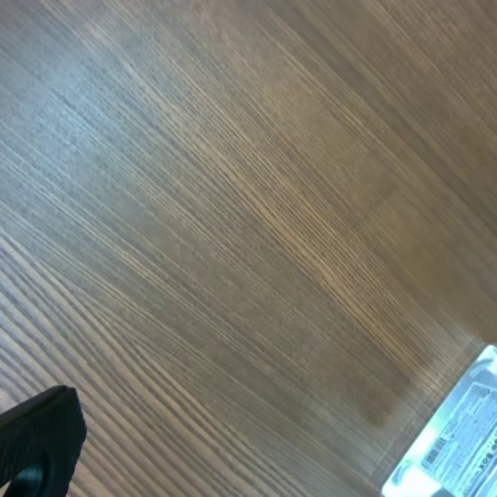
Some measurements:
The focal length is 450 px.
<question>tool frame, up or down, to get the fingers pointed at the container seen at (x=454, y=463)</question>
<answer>down</answer>
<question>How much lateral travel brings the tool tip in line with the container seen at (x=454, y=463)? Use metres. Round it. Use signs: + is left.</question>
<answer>-0.11</answer>
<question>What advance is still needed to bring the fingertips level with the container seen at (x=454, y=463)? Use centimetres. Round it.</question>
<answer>14</answer>
